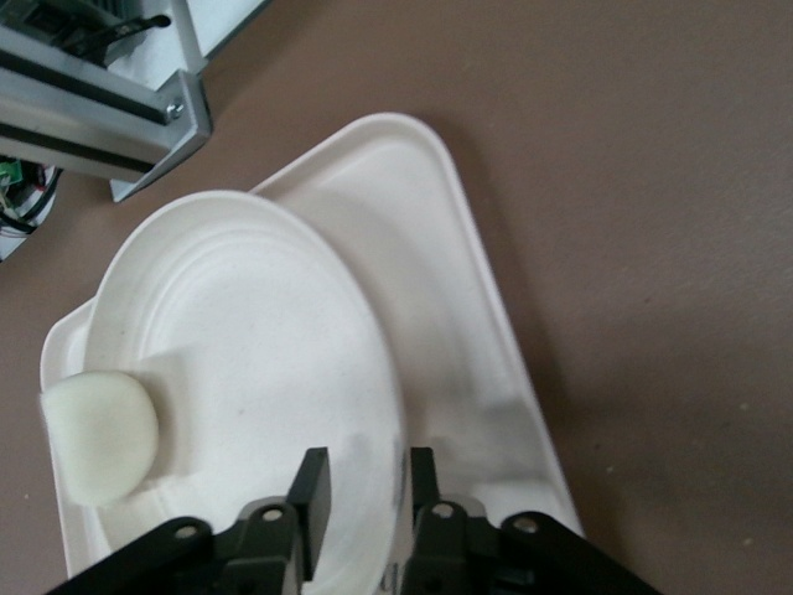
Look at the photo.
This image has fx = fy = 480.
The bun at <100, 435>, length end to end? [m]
0.060
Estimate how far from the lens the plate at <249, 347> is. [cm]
22.1
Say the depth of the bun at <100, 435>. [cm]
21.4
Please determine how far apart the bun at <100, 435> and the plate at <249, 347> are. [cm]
7.7
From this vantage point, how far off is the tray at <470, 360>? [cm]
17.5
